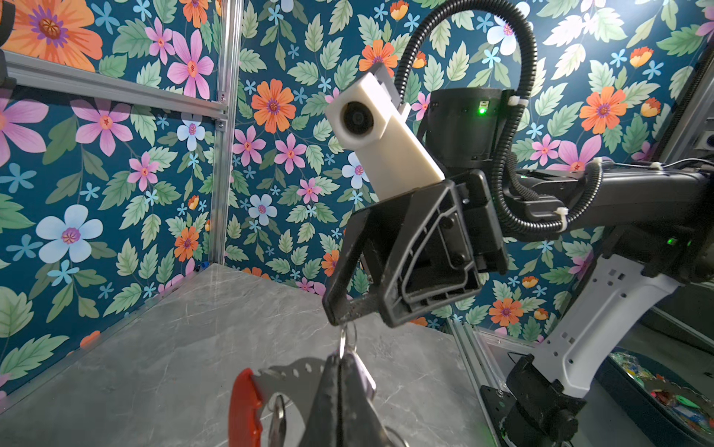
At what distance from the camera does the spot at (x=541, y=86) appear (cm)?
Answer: ~55 cm
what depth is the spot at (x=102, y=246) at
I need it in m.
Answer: ~0.44 m
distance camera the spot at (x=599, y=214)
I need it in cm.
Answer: ~24 cm
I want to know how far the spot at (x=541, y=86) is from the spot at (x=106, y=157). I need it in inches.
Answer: ~34 in
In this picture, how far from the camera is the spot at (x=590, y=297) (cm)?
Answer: ~35 cm
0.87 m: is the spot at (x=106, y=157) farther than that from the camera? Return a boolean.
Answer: False
